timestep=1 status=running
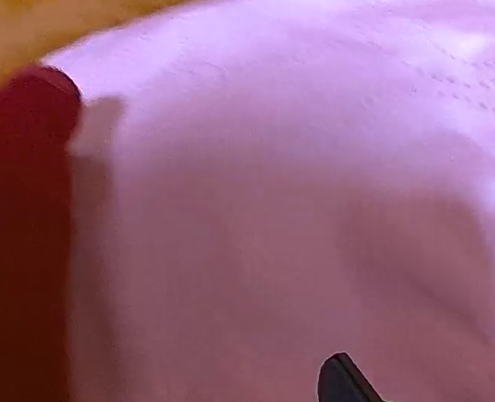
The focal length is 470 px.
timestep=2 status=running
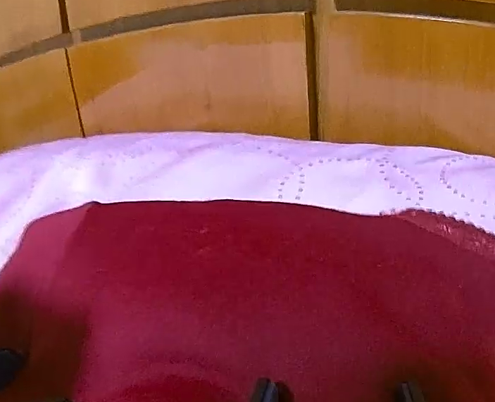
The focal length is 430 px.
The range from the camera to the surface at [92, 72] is 23.3 in.
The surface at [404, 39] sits 14.8 in from the camera.
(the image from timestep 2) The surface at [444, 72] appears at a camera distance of 14.6 in.
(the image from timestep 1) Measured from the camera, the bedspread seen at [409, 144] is 8.5 in away.
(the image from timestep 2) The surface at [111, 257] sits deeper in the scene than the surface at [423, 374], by 2.4 in.
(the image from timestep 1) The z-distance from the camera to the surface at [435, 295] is 6.4 in.
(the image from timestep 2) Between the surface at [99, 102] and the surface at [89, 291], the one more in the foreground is the surface at [89, 291].
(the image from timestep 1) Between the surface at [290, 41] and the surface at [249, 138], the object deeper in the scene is the surface at [290, 41].
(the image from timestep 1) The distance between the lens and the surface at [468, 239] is 6.7 in.
